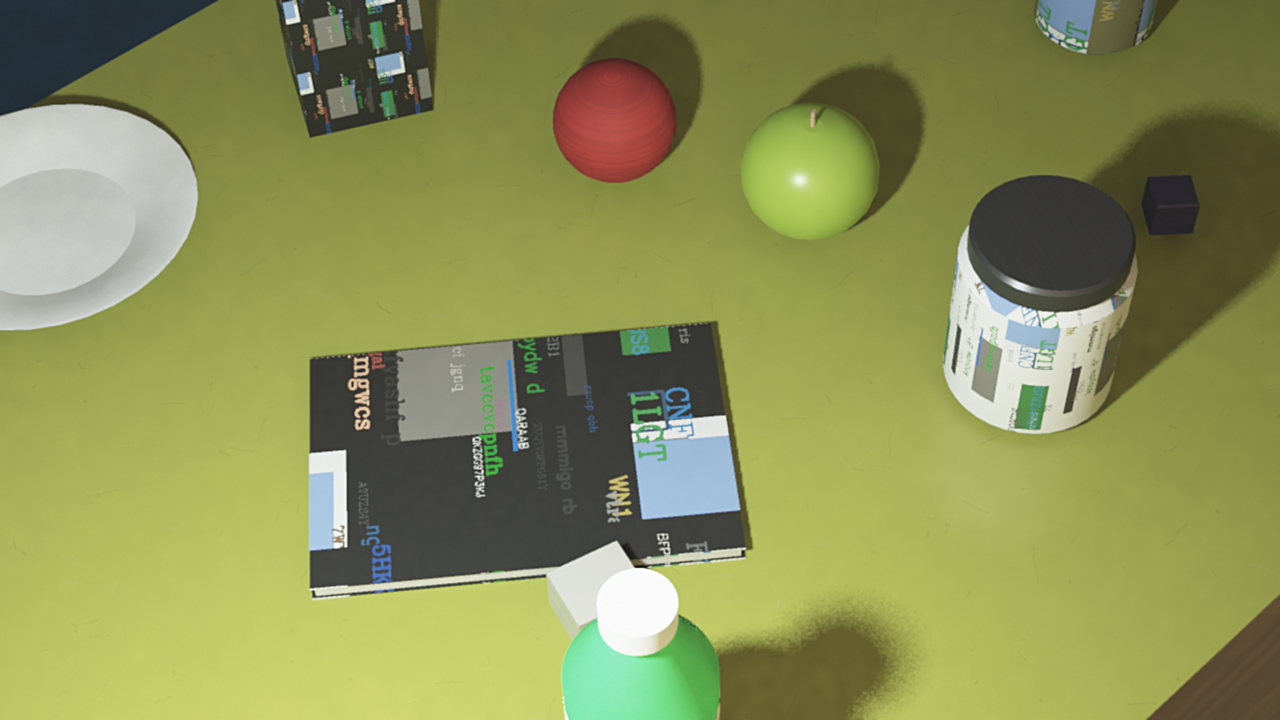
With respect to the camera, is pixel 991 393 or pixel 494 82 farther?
pixel 494 82

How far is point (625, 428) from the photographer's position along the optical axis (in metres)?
1.04

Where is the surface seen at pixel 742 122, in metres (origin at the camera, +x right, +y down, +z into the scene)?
(0.057, -0.133, 1.185)

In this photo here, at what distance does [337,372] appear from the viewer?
1.07 meters

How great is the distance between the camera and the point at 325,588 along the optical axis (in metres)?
0.98

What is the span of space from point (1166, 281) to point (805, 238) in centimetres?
18.9

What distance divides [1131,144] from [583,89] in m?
0.30

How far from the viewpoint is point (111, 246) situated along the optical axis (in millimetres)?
1131

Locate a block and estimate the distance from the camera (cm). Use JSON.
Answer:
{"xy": [1170, 205], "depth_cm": 110.6}

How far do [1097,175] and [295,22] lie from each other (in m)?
0.44

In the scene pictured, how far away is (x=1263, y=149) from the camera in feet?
3.81

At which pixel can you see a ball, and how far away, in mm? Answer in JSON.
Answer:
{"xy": [614, 120], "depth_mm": 1107}

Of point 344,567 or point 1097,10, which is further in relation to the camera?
point 1097,10

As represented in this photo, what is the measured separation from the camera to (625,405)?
1048 millimetres

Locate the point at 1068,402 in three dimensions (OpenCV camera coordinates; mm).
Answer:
(206, 20, 1020)

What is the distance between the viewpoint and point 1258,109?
3.877 feet

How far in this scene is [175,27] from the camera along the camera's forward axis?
1.25 meters

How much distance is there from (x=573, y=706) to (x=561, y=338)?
0.972 ft

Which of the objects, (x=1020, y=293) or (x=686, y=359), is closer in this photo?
(x=1020, y=293)
